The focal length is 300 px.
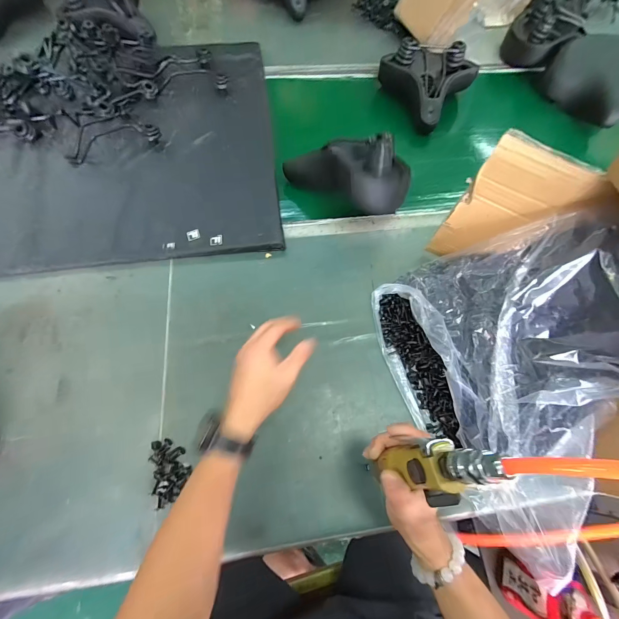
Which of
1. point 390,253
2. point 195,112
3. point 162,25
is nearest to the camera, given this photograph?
point 390,253

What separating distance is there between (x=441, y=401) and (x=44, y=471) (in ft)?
1.948

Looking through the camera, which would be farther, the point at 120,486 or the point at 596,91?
the point at 596,91

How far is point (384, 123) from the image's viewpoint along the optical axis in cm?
83.8

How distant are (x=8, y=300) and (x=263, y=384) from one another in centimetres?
51.0

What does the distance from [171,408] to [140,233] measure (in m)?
0.334

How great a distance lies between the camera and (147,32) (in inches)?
29.84

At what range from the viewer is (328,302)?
55.2 cm

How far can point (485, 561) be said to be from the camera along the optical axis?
675 mm

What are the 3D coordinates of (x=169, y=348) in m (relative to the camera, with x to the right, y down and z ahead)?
(-0.237, 0.065, 0.499)

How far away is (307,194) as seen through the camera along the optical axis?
645 mm

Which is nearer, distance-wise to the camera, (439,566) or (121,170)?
(439,566)

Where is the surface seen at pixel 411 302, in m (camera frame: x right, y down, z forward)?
(0.172, -0.013, 0.498)

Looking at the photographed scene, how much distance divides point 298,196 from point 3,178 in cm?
60.9

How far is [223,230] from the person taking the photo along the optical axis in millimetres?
575

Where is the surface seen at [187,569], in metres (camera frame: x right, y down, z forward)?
(-0.114, 0.242, 0.274)

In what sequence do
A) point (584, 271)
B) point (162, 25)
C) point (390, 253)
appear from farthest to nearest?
point (162, 25) → point (390, 253) → point (584, 271)

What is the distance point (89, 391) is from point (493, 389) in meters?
0.610

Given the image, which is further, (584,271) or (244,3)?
(244,3)

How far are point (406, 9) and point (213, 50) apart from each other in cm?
54.7

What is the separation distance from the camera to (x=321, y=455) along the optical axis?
44.0cm

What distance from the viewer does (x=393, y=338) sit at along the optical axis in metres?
0.510

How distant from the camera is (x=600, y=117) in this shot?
0.741 m
